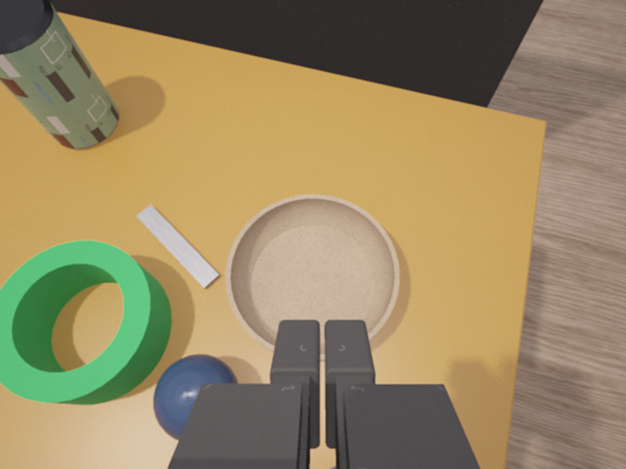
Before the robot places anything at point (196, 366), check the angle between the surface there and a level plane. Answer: about 40 degrees
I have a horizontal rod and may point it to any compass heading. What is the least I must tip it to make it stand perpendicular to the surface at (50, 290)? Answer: about 0 degrees
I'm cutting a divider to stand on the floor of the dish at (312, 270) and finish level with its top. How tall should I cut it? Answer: about 2.6 cm
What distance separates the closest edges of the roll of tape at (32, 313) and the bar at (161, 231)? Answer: about 2.3 cm
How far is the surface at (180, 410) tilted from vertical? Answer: about 69 degrees
